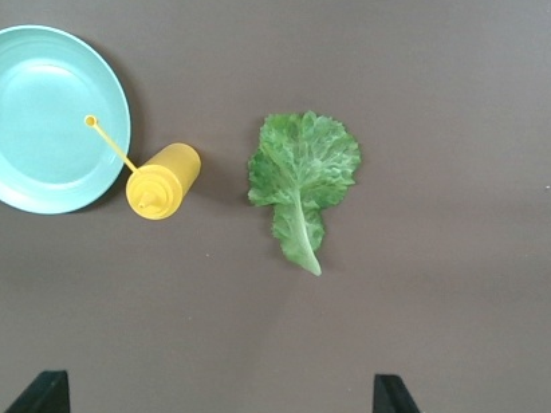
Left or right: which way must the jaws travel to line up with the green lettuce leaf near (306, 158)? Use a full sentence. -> To bring the tool in line with the green lettuce leaf near (306, 158), nudge it right.
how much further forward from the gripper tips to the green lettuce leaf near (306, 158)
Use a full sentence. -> Measured along the approach axis, the fingertips are short of the green lettuce leaf near (306, 158) by 39.2cm.
